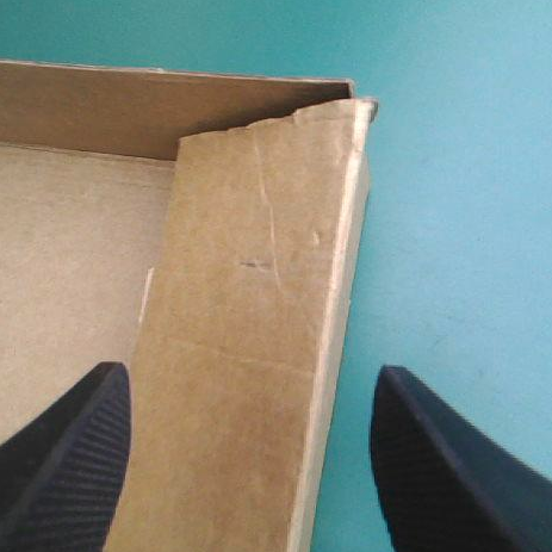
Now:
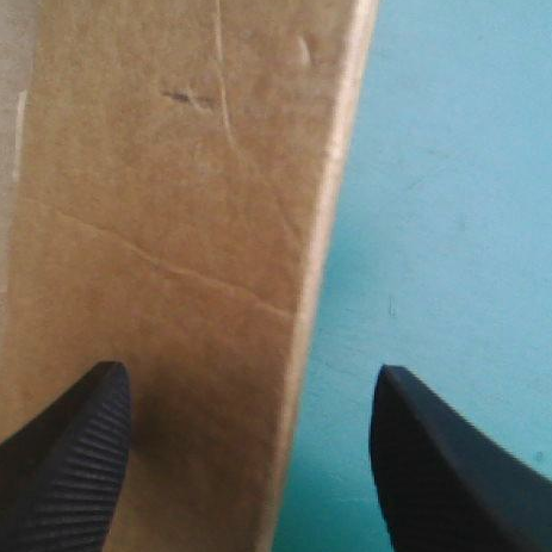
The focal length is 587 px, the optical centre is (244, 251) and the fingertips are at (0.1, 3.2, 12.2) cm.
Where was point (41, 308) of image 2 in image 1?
[151, 401]
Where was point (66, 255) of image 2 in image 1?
[172, 364]
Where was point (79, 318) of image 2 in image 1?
[178, 403]
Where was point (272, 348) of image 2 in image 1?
[302, 394]
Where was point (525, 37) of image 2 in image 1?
[512, 237]
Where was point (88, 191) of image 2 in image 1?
[190, 322]
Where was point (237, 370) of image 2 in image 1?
[281, 412]
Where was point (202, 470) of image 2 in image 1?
[259, 478]
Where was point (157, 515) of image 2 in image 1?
[229, 517]
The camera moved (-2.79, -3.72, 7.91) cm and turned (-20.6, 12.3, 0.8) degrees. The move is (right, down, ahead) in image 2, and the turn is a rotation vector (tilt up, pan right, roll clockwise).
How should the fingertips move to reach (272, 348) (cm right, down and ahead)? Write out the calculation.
In image 1: (302, 394)
Lens distortion: small
Without the rotation = (302, 394) rotated by (20.6, -12.3, -0.8) degrees = (175, 179)
Parallax in y = 179 - 348 = -169 px
Pixels from centre = 179 - 251 = -72 px
Depth = (focal length * move down - pixels from centre * move ahead) / parallax = (587 * (-3.72) - (-72) * 7.91) / (-169) = (-2183.64 - (-569.52)) / (-169) = -1614.12 / (-169) = 9.6 cm
Right of the camera = (x - centre x) * depth / focal length = (272 - 244) * 9.6 / 587 = 0.5 cm
Down from the camera = (y - centre y) * depth / focal length = (348 - 251) * 9.6 / 587 = 1.6 cm
From the fingertips = (right, down, depth) - fingertips = (0.5, 1.6, 9.6) - (0.1, 3.2, 12.2) = (0.4, -1.6, -2.6) cm
Between the fingers? no
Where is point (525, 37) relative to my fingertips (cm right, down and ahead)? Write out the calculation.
In image 1: (512, 237)
Lens distortion: small
Without the rotation = (512, 237) rotated by (20.6, -12.3, -0.8) degrees = (383, 20)
Parallax in x = 383 - 525 = -142 px
Pixels from centre = 383 - 244 = 139 px
Depth = (focal length * move right - pixels from centre * move ahead) / parallax = (587 * (-2.79) - 139 * 7.91) / (-142) = (-1637.73 - 1099.49) / (-142) = -2737.22 / (-142) = 19.3 cm
Right of the camera: about 9.1 cm
Down from the camera: about -6.9 cm
From the fingertips = (right, down, depth) - fingertips = (9.1, -6.9, 19.3) - (0.1, 3.2, 12.2) = (9.0, -10.1, 7.1) cm
Between the fingers? no
